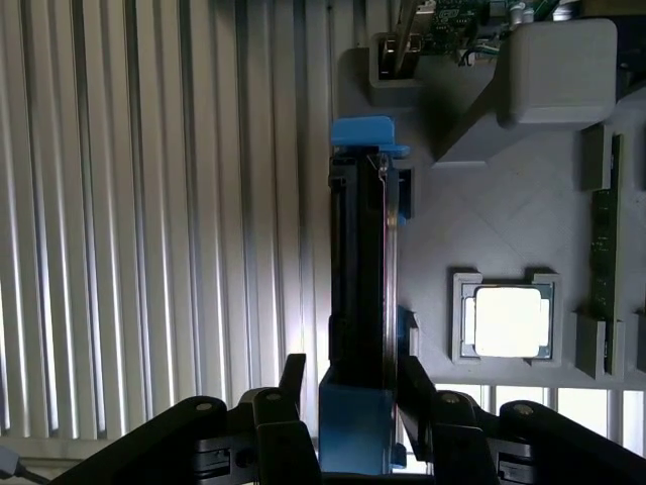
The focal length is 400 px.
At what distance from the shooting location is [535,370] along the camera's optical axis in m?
0.247

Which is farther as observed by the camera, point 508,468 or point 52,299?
point 52,299

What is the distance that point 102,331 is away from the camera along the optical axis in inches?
11.54

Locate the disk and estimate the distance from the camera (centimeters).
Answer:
(358, 253), 13.4 centimeters

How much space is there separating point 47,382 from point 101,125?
0.199 m

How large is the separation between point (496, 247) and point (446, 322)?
2.24 inches

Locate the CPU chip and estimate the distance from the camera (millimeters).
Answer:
[508, 321], 239 millimeters

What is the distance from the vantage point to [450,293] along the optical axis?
25.3 cm

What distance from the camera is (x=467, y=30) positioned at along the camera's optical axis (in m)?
0.192

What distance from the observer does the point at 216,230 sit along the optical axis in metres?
0.278

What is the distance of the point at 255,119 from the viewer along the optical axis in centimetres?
26.9

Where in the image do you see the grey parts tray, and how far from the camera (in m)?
[506, 211], 0.246 m

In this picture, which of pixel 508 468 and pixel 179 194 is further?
pixel 179 194

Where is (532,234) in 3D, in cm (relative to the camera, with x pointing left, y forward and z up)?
(-13.0, 24.5, 0.7)

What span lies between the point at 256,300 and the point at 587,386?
0.720ft

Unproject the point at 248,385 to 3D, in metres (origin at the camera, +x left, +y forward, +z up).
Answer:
(0.053, 0.283, -0.099)

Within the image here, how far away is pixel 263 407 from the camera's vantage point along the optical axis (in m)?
0.101

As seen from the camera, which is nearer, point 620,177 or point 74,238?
point 620,177

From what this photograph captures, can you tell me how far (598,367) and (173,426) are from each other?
24.2 centimetres

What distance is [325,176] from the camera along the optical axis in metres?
0.266
